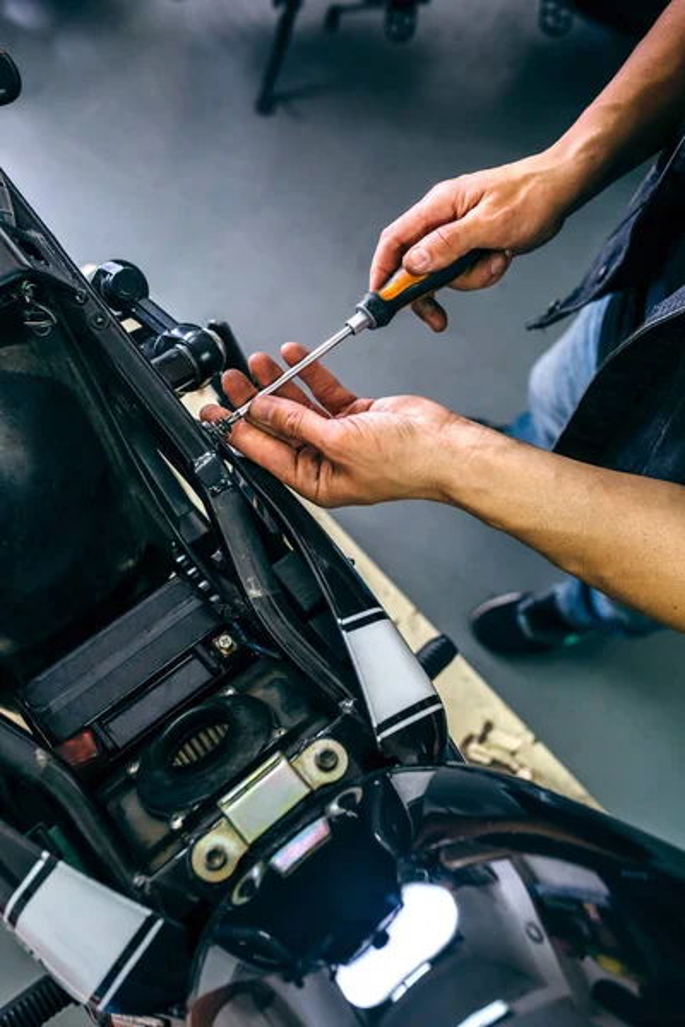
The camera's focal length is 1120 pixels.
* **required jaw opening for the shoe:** 0.1 meters.
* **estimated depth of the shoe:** 2.0 meters.
